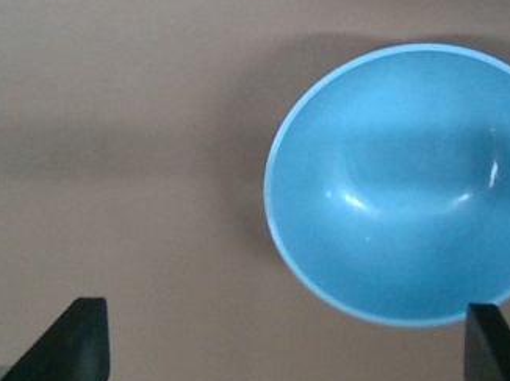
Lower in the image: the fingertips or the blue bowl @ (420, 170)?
The fingertips.
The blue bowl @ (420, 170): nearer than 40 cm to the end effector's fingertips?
Yes.
